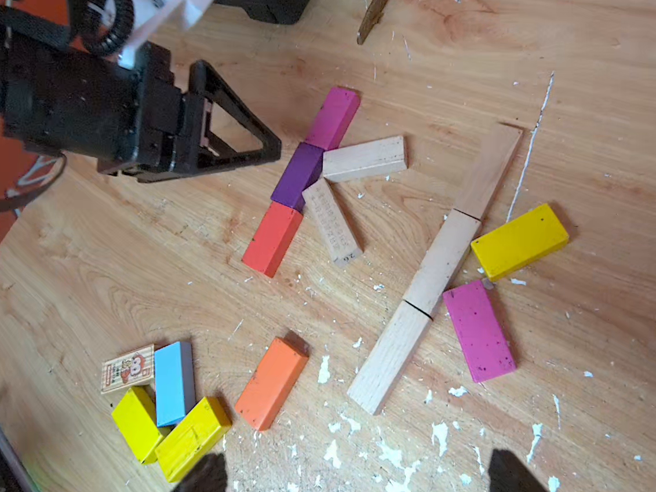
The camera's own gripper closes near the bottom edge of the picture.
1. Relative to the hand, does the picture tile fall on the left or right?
left
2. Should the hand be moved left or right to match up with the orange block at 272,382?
left
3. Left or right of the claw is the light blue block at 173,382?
left
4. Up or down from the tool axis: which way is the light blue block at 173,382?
down
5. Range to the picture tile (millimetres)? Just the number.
357
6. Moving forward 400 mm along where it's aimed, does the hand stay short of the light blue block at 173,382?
No.
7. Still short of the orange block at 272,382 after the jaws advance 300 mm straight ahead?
No.
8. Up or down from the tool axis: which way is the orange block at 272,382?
down
